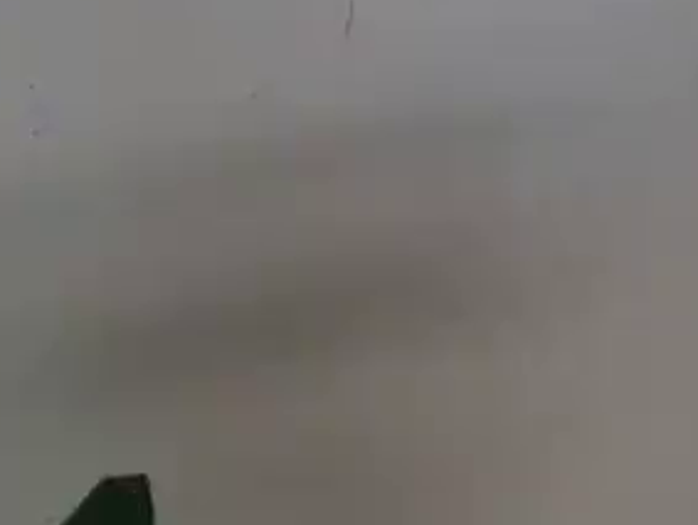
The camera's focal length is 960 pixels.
What's the z-distance of the surface at (588, 122) from the camera (cm)?
Depth: 55.4cm.

Please give distance of the surface at (472, 139) from the surface at (309, 242). Answer in cm.
roughly 11.8cm

What's the depth of the surface at (536, 380) in this frame (cm)?
It's about 60.3cm away.

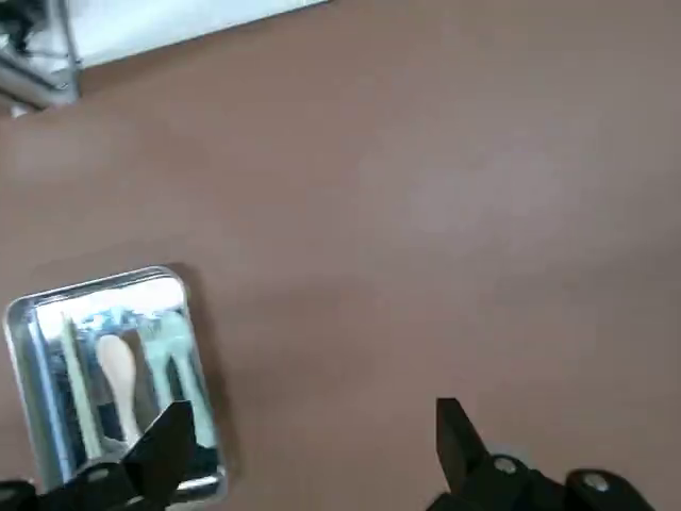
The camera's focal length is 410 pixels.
What's the z-distance of the surface at (634, 203) from the camera (cm)?
Depth: 44.8cm.

Please give distance of the surface at (634, 203) from the surface at (215, 204). Answer in cm.
roughly 46.6cm

What's the depth of the surface at (215, 204) in this frame (cm)?
It's about 46.9cm away.

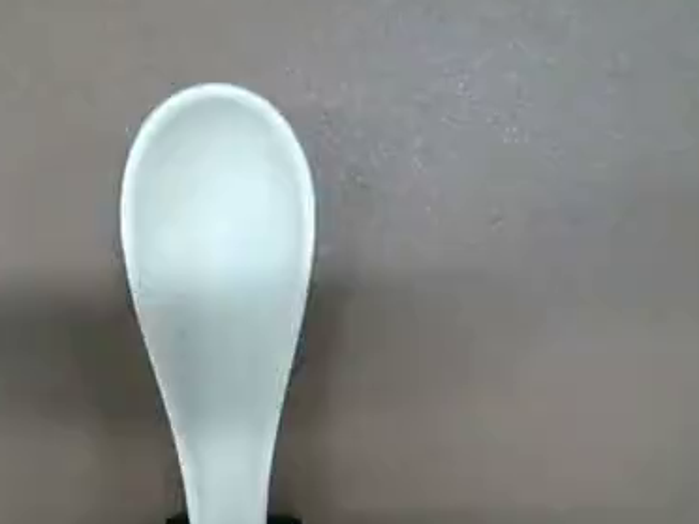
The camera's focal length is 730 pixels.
What's the z-distance of the surface at (59, 38) from the camera (cm)?
Depth: 14.5cm.

Please give distance of the surface at (444, 89) from the surface at (498, 21). Answer in cm.
roughly 1.7cm

What's the depth of the surface at (448, 337) in this frame (cm)?
It's about 15.4cm away.

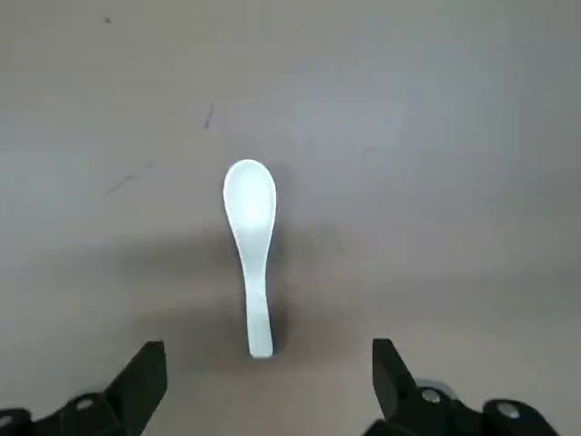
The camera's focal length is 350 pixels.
What's the z-distance of the surface at (519, 179) from the camera (cm)?
Depth: 25.8cm.

Please give distance of the surface at (364, 119) from the surface at (133, 36). Answer in cm.
roughly 17.6cm

What's the depth of the surface at (531, 222) in this frame (cm)?
It's about 26.1cm away.

